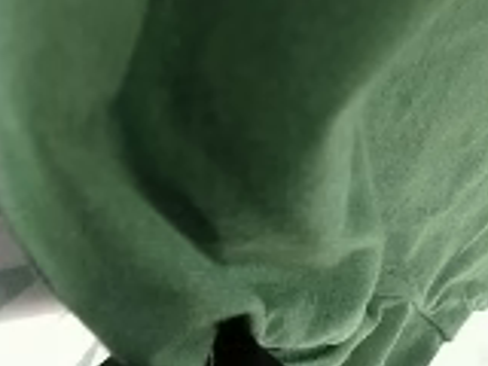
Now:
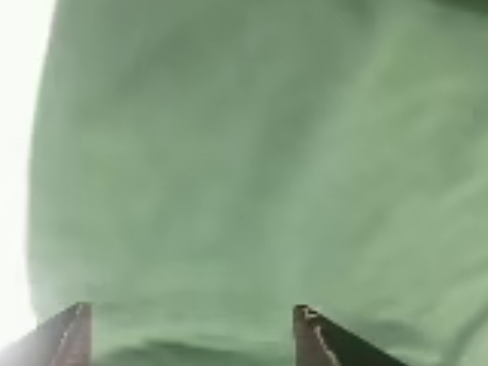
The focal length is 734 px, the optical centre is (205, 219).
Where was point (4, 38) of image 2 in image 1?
out of view
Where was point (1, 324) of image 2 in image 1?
out of view
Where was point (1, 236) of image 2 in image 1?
out of view
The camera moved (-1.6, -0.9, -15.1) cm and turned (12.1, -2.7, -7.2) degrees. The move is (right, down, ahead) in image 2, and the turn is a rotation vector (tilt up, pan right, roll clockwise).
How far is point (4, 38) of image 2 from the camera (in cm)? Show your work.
Match in image 1: out of view, so can't triangulate
Estimated depth ≈ 19.7 cm
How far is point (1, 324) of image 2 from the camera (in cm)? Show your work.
Match in image 1: out of view, so can't triangulate
Estimated depth ≈ 24.6 cm
